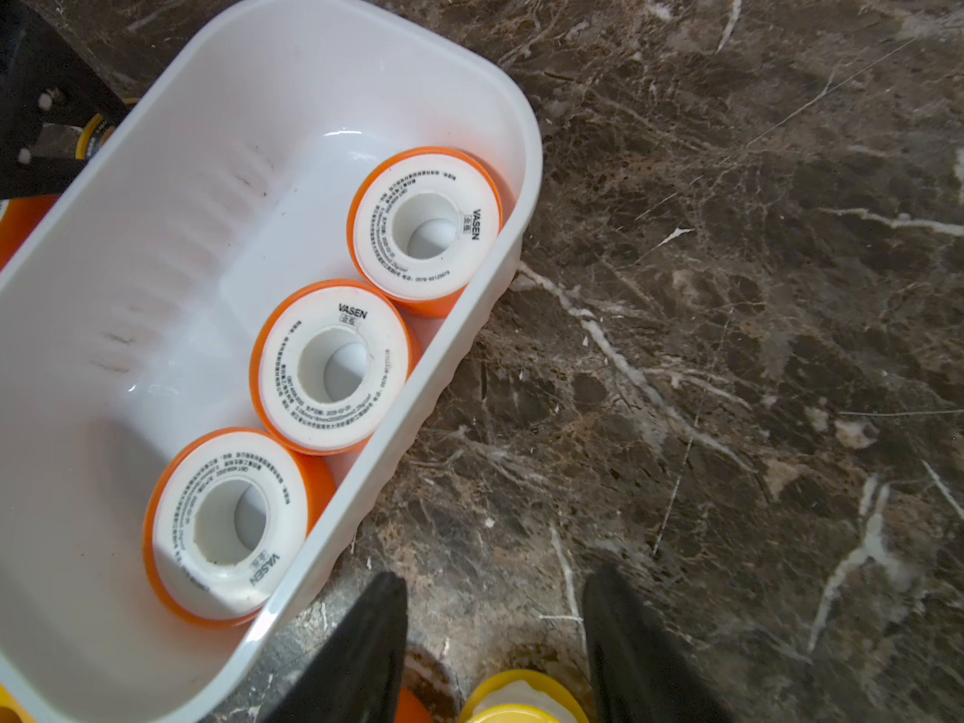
Tell the distance of the fingers tips to the yellow spool located at column 486, row 688.
10.2 cm
How far must the arm move sideways so the gripper is aligned with the white-and-orange spool located at column 426, row 217?
left by 3.5 cm
How much does the wrist need to advance for the fingertips to be even with the white-and-orange spool located at column 426, row 217?
14.0 cm
